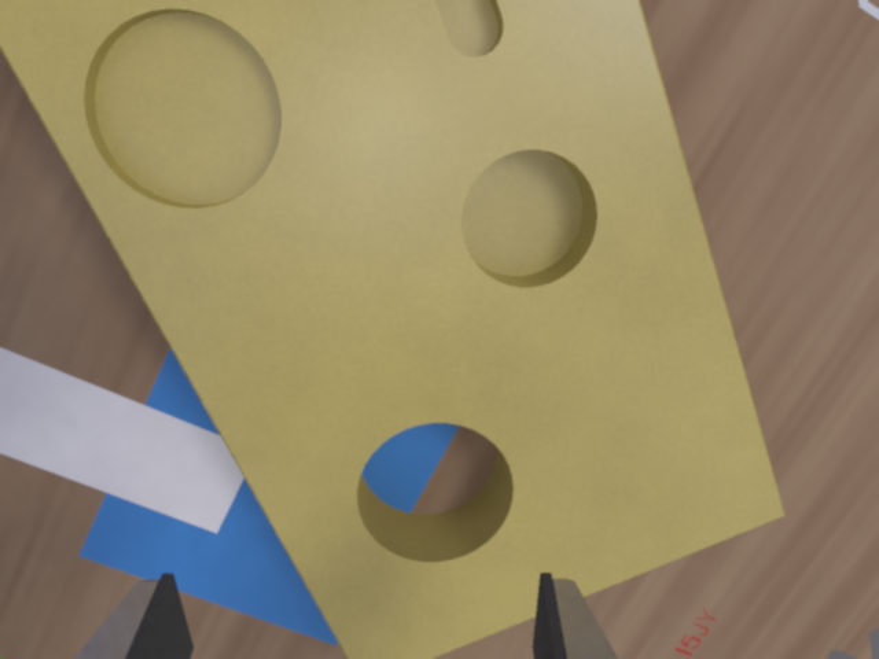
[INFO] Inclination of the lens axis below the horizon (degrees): 72
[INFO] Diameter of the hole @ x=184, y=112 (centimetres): 2.8
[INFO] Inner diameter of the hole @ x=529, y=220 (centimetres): 2.2
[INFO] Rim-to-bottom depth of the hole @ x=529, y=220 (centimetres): 0.8
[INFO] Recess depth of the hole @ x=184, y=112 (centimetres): 0.4
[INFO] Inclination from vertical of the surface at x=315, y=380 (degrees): 90
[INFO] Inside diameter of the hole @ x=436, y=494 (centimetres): 2.8
